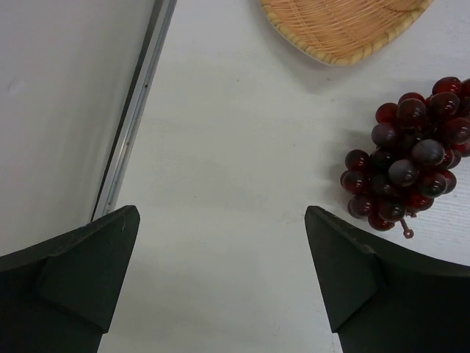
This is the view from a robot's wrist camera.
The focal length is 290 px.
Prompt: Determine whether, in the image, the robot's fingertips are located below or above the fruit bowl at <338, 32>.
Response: below

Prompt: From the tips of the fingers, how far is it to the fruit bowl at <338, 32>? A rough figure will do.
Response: 10 inches

